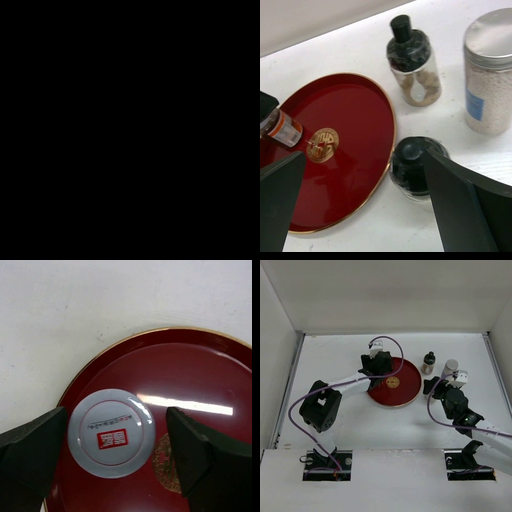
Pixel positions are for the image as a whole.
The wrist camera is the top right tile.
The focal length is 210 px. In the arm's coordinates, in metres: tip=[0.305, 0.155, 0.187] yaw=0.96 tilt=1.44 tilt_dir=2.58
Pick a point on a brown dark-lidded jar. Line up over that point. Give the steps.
Brown dark-lidded jar: at (414, 167)
Spot straight below the gripper: (390, 177)
Error right in the picture ≈ 0.028 m
Error up in the picture ≈ -0.001 m
Picture right, in the arm's axes = (cos(yaw), sin(yaw)) = (cos(0.96), sin(0.96)) = (0.574, 0.819)
Picture up, in the arm's axes = (-sin(yaw), cos(yaw)) = (-0.819, 0.574)
Move = error right × picture right + error up × picture up = 0.028 × (0.574, 0.819) + (-0.001) × (-0.819, 0.574) = (0.017, 0.022) m
Target = tip + move = (0.305, 0.155) + (0.017, 0.022) = (0.322, 0.177) m
Distance to move = √(0.017² + 0.022²) = 0.028 m
Lined up to begin with (within 0.02 m)? 0.028 ≥ 0.02, so no
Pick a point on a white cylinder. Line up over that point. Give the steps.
White cylinder: at (498, 73)
Spot straight below the gripper: (390, 177)
Error right in the picture ≈ 0.111 m
Error up in the picture ≈ 0.070 m
Picture right, in the arm's axes = (cos(yaw), sin(yaw)) = (cos(0.96), sin(0.96)) = (0.574, 0.819)
Picture up, in the arm's axes = (-sin(yaw), cos(yaw)) = (-0.819, 0.574)
Move = error right × picture right + error up × picture up = 0.111 × (0.574, 0.819) + 0.070 × (-0.819, 0.574) = (0.006, 0.131) m
Target = tip + move = (0.305, 0.155) + (0.006, 0.131) = (0.311, 0.286) m
Distance to move = √(0.006² + 0.131²) = 0.131 m
Lined up to begin with (within 0.02 m)? 0.131 ≥ 0.02, so no
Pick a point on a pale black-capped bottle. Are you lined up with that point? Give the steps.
Pale black-capped bottle: at (413, 60)
Spot straight below the gripper: (390, 177)
Error right in the picture ≈ 0.040 m
Error up in the picture ≈ 0.147 m
Picture right, in the arm's axes = (cos(yaw), sin(yaw)) = (cos(0.96), sin(0.96)) = (0.574, 0.819)
Picture up, in the arm's axes = (-sin(yaw), cos(yaw)) = (-0.819, 0.574)
Move = error right × picture right + error up × picture up = 0.040 × (0.574, 0.819) + 0.147 × (-0.819, 0.574) = (-0.097, 0.117) m
Target = tip + move = (0.305, 0.155) + (-0.097, 0.117) = (0.208, 0.272) m
Distance to move = √((-0.097)² + 0.117²) = 0.152 m
Lined up (within 0.02 m)? 0.152 ≥ 0.02, so no
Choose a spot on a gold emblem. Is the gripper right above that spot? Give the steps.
Gold emblem: at (322, 145)
Spot straight below the gripper: (390, 177)
Error right in the picture ≈ -0.160 m
Error up in the picture ≈ 0.116 m
Picture right, in the arm's axes = (cos(yaw), sin(yaw)) = (cos(0.96), sin(0.96)) = (0.574, 0.819)
Picture up, in the arm's axes = (-sin(yaw), cos(yaw)) = (-0.819, 0.574)
Move = error right × picture right + error up × picture up = -0.160 × (0.574, 0.819) + 0.116 × (-0.819, 0.574) = (-0.187, -0.064) m
Target = tip + move = (0.305, 0.155) + (-0.187, -0.064) = (0.118, 0.091) m
Distance to move = √((-0.187)² + (-0.064)²) = 0.198 m
Lined up (within 0.02 m)? 0.198 ≥ 0.02, so no
